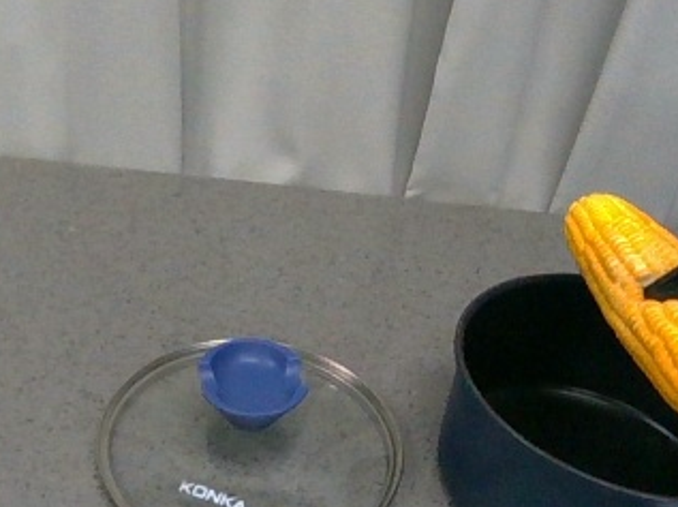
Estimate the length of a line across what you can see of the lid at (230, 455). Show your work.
Actual size ≈ 16.7 cm
Opposite edges: (99, 455), (401, 455)
Size in the image = 401 - 99 = 302 px
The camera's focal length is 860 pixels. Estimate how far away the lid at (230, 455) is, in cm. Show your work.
Depth = focal length * actual size / size in the image = 860 * 16.7 / 302 = 47.6 cm
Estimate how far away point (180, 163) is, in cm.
75.4
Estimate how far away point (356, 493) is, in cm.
45.7
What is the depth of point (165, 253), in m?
0.649
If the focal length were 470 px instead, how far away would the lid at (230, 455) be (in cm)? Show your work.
Depth = focal length * actual size / size in the image = 470 * 16.7 / 302 = 26.0 cm
